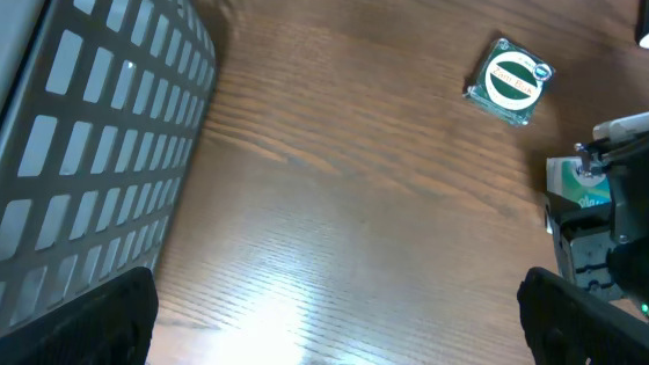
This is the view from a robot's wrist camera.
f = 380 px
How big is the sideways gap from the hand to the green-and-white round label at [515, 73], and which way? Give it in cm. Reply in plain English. The left-right offset of the green-and-white round label at [515, 73] with respect to the end effector is 17.3 centimeters to the right.
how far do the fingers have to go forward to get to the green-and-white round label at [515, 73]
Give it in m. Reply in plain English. Depth-wise, along the approach, the green-and-white round label at [515, 73] lies in front of the fingers by 0.288 meters.
